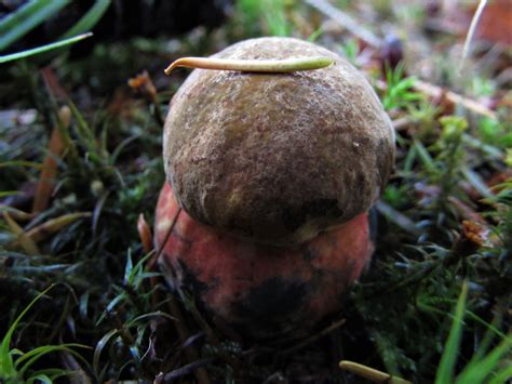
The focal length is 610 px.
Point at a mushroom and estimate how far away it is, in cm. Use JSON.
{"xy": [271, 185], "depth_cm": 6.8}
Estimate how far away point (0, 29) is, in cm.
9.2
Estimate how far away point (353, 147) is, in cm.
7.1
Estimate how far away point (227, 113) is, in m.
0.07
